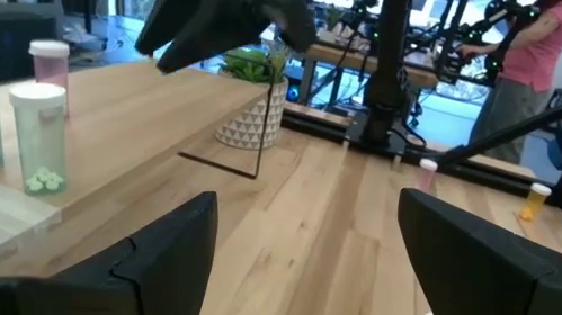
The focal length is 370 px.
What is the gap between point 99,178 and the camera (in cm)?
23.9

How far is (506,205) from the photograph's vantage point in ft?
2.178

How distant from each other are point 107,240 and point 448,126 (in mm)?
3576

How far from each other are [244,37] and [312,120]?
556 mm

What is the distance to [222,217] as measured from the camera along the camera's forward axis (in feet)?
1.549

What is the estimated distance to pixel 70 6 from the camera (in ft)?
11.789

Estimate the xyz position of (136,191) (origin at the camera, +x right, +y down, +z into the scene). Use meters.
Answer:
(-0.193, 0.045, 0.485)

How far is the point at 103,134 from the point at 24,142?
96 mm

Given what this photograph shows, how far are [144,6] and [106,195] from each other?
5037mm

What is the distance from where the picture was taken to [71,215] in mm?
212

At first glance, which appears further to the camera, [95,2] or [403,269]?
[95,2]

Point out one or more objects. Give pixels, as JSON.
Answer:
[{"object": "person", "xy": [541, 38]}]

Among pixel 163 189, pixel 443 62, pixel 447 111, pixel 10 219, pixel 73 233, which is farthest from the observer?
pixel 447 111

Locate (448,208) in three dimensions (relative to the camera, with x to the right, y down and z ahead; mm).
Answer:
(41, 13, 91)

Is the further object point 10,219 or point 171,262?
point 10,219

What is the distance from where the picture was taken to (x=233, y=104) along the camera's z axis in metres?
0.426

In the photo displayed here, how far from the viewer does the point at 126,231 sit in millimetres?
416

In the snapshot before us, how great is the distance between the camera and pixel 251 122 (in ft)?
2.106
